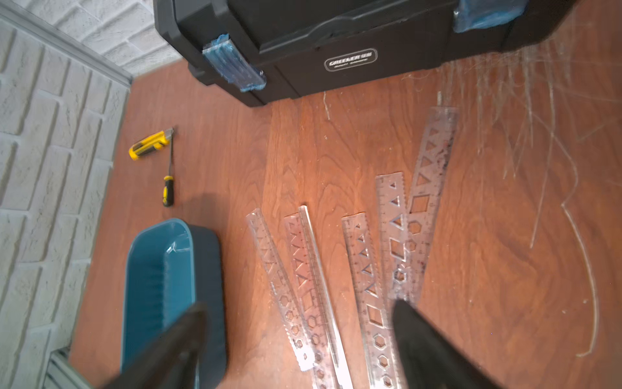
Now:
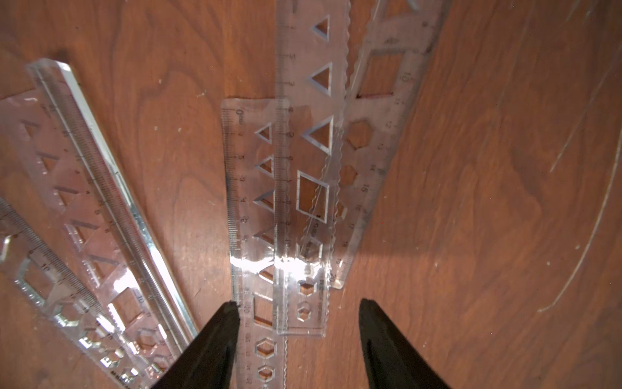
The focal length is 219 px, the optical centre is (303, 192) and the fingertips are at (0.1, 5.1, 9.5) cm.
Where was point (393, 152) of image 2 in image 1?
[431, 235]
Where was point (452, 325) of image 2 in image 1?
[499, 354]
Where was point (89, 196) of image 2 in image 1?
[305, 263]
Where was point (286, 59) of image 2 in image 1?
[380, 196]
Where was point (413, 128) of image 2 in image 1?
[439, 225]
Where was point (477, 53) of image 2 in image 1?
[462, 194]
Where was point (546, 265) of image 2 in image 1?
[562, 312]
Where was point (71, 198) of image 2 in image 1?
[300, 264]
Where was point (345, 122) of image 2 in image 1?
[407, 220]
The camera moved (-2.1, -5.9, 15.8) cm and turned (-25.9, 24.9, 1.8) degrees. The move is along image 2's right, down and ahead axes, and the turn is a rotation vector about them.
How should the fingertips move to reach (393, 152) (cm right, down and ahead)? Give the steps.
In image 1: (431, 235)
Lens distortion: small
Without the rotation = (431, 235) rotated by (25.9, -24.9, -1.8) degrees = (323, 131)
Disparity in x = 323 - 393 = -70 px
Pixels from centre = 323 - 303 = 20 px
Depth = (focal length · move right - pixels from centre · move ahead) / disparity = (219 · (-2.1) - 20 · 15.8) / (-70) = (-459.9 - 316) / (-70) = -775.9 / (-70) = 11.1 cm
Right of the camera = (x - centre x) · depth / focal length = (393 - 303) · 11.1 / 219 = 4.6 cm
Down from the camera = (y - centre y) · depth / focal length = (152 - 192) · 11.1 / 219 = -2.0 cm
Offset = (right, down, depth) - fingertips = (4.6, -2.0, 11.1) - (0.1, 5.1, 9.5) = (4.5, -7.1, 1.6) cm
Would the fingertips close on that exact spot? no
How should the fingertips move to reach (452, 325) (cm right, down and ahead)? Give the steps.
In image 1: (499, 354)
Lens distortion: small
Without the rotation = (499, 354) rotated by (25.9, -24.9, -1.8) degrees = (355, 212)
Disparity in y = 212 - 325 = -113 px
Pixels from centre = 212 - 192 = 20 px
Depth = (focal length · move down - pixels from centre · move ahead) / disparity = (219 · (-5.9) - 20 · 15.8) / (-113) = (-1292.1 - 316) / (-113) = -1608.1 / (-113) = 14.2 cm
Right of the camera ≈ 9.7 cm
Down from the camera ≈ 8.1 cm
Offset = (right, down, depth) - fingertips = (9.7, 8.1, 14.2) - (0.1, 5.1, 9.5) = (9.6, 3.0, 4.7) cm
Would the fingertips close on that exact spot? no
